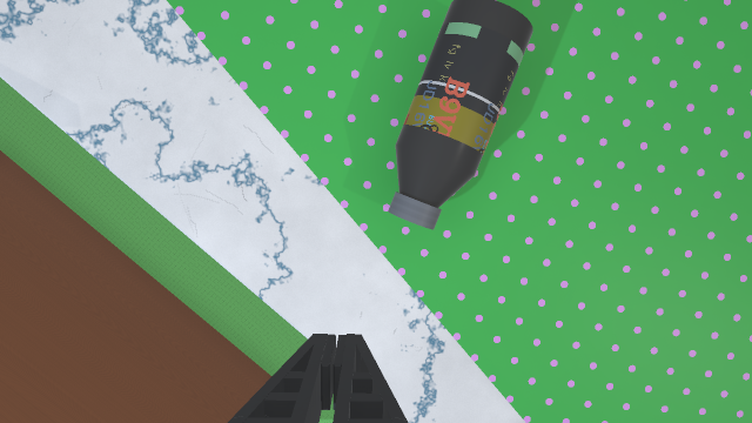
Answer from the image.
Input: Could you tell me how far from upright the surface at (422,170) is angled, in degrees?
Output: 57 degrees
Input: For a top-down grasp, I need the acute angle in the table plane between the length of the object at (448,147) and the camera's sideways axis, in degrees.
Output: 69 degrees
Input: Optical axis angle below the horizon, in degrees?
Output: 84 degrees
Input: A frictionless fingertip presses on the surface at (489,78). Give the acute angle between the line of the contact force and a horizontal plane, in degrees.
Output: 73 degrees
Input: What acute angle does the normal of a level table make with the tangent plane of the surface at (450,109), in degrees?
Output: 77 degrees
